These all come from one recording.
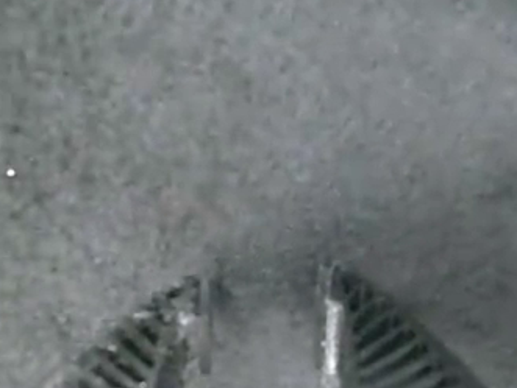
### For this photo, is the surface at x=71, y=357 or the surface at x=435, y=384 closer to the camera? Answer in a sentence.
The surface at x=435, y=384 is closer.

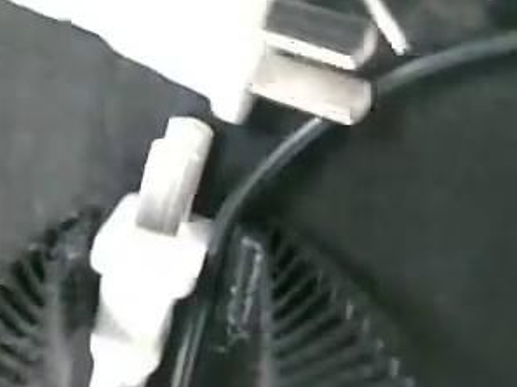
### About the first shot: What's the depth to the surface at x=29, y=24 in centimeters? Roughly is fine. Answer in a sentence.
I'd estimate 11 centimeters.

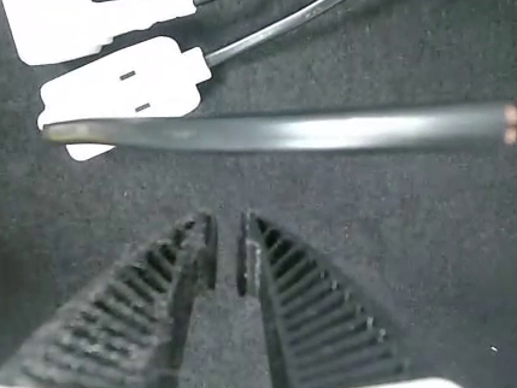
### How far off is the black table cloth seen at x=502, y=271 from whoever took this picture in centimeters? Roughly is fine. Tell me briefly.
22 centimeters.

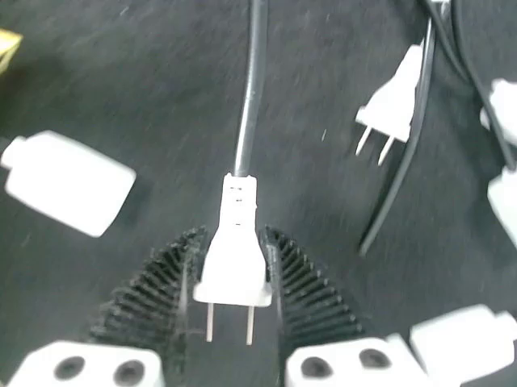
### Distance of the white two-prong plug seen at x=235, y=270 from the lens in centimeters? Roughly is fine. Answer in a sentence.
Its depth is about 11 centimeters.

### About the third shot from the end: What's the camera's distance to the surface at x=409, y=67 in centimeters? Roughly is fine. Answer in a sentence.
The depth is 11 centimeters.

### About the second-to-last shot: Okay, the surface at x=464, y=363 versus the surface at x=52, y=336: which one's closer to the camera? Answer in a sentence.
It's the surface at x=52, y=336.

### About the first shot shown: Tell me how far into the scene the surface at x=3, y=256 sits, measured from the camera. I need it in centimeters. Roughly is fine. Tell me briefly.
Somewhere near 13 centimeters.

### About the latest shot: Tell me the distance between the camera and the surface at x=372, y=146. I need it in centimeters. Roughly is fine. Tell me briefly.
19 centimeters, roughly.

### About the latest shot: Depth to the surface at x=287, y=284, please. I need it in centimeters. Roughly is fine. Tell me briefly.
Roughly 10 centimeters from the viewpoint.

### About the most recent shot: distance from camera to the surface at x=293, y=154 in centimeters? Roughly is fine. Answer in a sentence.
The camera is 19 centimeters from the surface at x=293, y=154.

